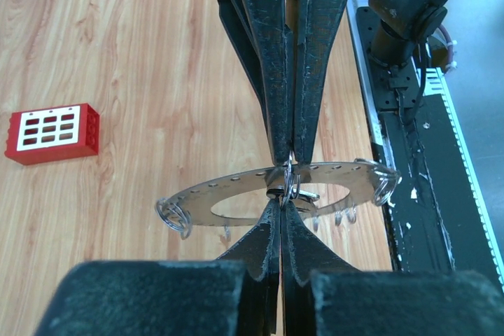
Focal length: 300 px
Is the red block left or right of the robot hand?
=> Left, as far as I can tell.
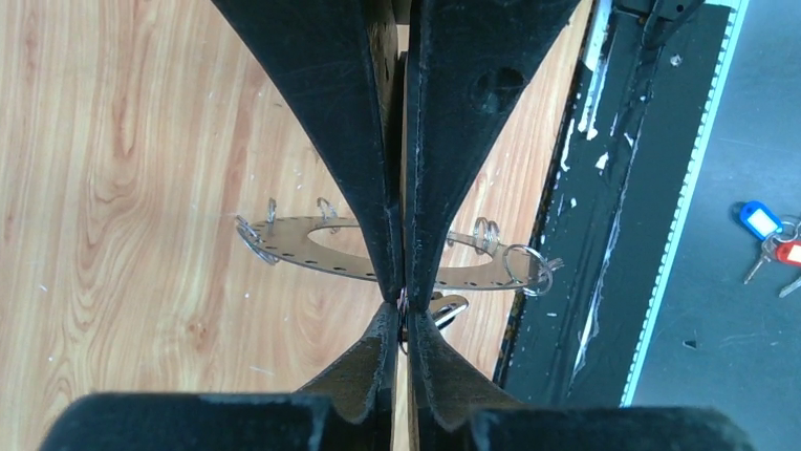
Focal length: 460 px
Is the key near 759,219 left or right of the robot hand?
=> Right, as far as I can tell.
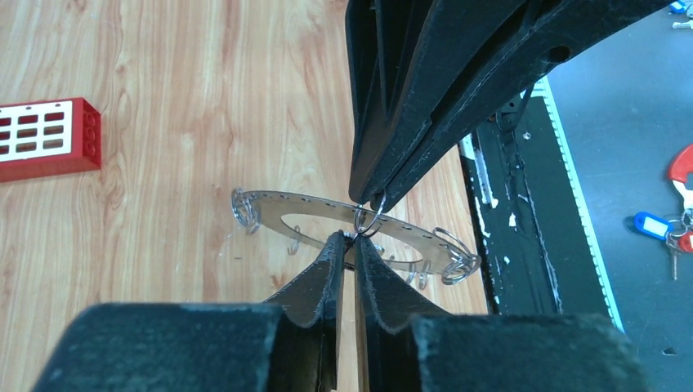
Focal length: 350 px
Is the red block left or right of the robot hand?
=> Left, as far as I can tell.
